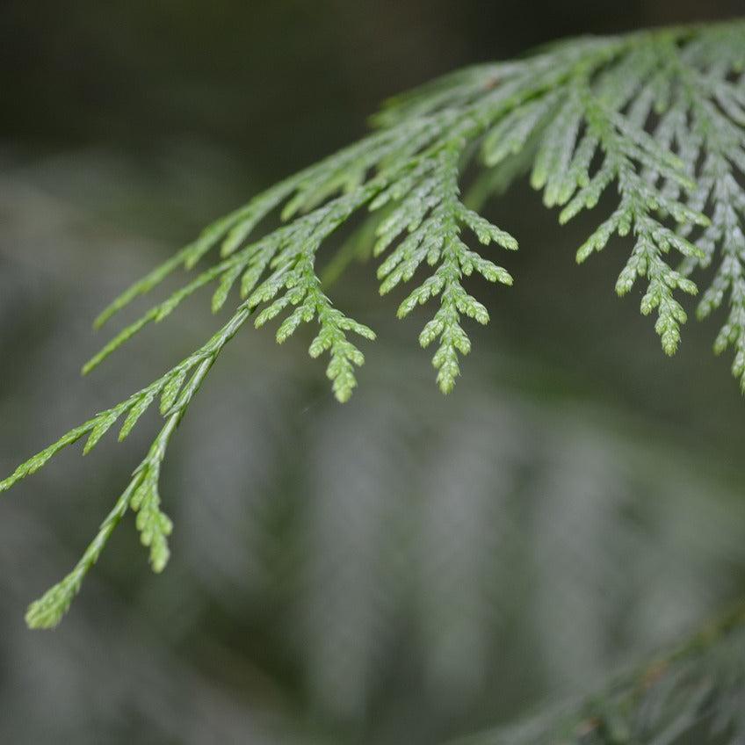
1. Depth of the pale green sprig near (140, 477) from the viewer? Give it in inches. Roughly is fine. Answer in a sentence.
The pale green sprig near (140, 477) lies at roughly 6 in from the camera.
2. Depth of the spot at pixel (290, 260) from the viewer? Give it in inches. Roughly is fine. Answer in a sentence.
The spot at pixel (290, 260) lies at roughly 7 in from the camera.
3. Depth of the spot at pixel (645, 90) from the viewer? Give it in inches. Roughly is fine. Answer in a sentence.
The spot at pixel (645, 90) lies at roughly 8 in from the camera.
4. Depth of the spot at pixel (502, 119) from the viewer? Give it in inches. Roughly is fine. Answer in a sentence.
The spot at pixel (502, 119) lies at roughly 8 in from the camera.
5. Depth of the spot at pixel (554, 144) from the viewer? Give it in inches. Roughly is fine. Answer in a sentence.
The spot at pixel (554, 144) lies at roughly 8 in from the camera.
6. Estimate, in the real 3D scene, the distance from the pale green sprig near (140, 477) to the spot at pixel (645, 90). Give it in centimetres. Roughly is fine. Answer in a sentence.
The pale green sprig near (140, 477) and the spot at pixel (645, 90) sit about 11 cm from each other.
